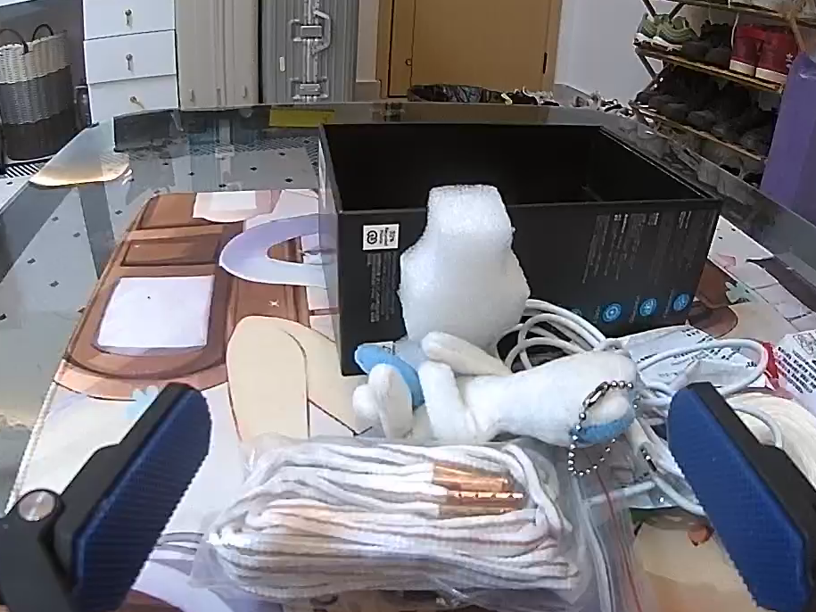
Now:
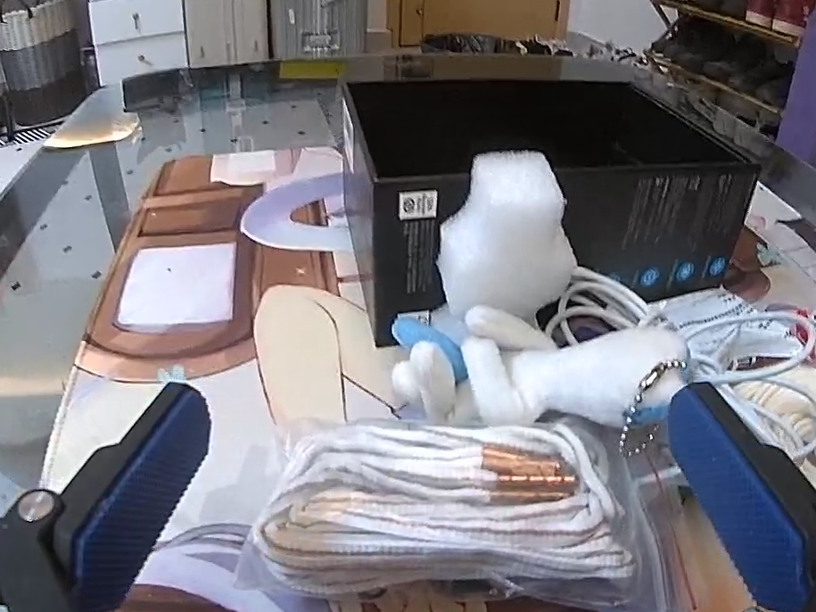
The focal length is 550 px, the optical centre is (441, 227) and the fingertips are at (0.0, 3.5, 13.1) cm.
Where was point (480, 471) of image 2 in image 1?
[431, 486]
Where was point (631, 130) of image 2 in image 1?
[600, 172]
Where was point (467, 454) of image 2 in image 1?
[419, 470]
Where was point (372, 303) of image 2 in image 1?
[339, 333]
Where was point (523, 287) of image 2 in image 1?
[477, 315]
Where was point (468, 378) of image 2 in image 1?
[424, 401]
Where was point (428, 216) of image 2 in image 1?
[390, 247]
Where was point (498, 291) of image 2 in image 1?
[453, 318]
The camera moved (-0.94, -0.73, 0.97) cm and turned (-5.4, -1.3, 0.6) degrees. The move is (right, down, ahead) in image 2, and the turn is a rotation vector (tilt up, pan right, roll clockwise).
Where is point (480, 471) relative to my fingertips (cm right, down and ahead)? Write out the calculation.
Same point in image 1: (431, 486)
Lens distortion: significant, but it mostly cancels in the depth
Corrected for the turn = (431, 486) rotated by (5.4, 1.3, -0.6) degrees = (446, 425)
Parallax in y = 425 - 471 = -46 px
Pixels from centre = 425 - 227 = 198 px
Depth = (focal length × move down - pixels from centre × move ahead) / parallax = (550 × (-0.73) - 198 × 0.97) / (-46) = (-401.5 - 192.06) / (-46) = -593.56 / (-46) = 12.9 cm
Right of the camera ≈ 1.0 cm
Down from the camera ≈ 6.2 cm
Offset = (right, down, depth) - fingertips = (1.0, 6.2, 12.9) - (0.0, 3.5, 13.1) = (1.0, 2.7, -0.2) cm
Between the fingers? no
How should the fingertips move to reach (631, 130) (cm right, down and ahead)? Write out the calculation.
Same point in image 1: (600, 172)
Lens distortion: too large to triangulate
Depth ≈ 31.4 cm
Right of the camera ≈ 11.5 cm
Down from the camera ≈ -5.8 cm
Offset = (right, down, depth) - fingertips = (11.5, -5.8, 31.4) - (0.0, 3.5, 13.1) = (11.5, -9.3, 18.3) cm
Between the fingers? no
